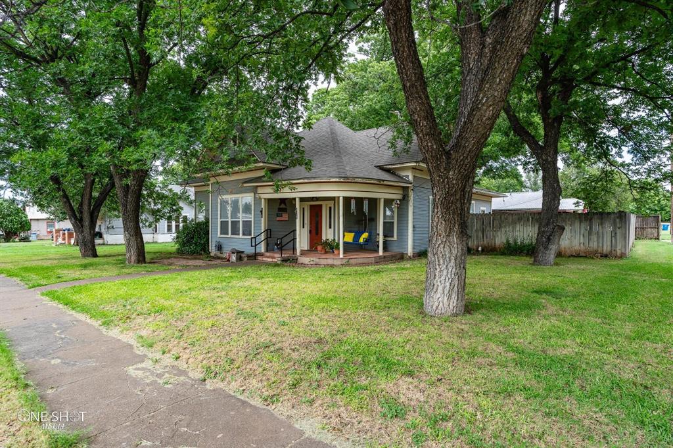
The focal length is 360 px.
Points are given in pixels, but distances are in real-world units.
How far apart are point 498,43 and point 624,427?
4.33 meters

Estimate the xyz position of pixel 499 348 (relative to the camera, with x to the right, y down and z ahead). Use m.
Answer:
(1.83, 1.39, 4.02)

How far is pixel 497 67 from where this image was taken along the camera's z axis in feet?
14.8

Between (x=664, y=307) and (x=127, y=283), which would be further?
(x=127, y=283)

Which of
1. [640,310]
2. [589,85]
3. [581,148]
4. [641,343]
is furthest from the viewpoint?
[581,148]

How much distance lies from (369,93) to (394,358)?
68.9ft

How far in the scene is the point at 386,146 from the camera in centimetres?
1491

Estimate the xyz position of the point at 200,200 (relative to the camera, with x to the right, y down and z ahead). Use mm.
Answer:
(-6537, -1118, 17234)

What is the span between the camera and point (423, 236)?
14.1 meters

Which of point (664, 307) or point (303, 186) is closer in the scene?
point (664, 307)

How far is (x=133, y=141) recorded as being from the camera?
9984 millimetres

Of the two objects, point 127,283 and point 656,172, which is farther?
point 656,172

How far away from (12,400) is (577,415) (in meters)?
4.61

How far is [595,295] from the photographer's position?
21.6ft

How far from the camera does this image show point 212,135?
7.23 metres

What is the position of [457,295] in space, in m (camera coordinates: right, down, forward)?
(1.79, 1.06, 5.30)

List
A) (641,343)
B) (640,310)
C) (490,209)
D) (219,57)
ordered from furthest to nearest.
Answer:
1. (490,209)
2. (219,57)
3. (640,310)
4. (641,343)

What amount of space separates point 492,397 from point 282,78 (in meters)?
6.50

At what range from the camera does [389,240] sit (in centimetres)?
1382

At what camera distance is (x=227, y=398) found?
316 centimetres

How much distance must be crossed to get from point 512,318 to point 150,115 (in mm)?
10161

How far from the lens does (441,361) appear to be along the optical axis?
367cm

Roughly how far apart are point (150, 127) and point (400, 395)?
974cm
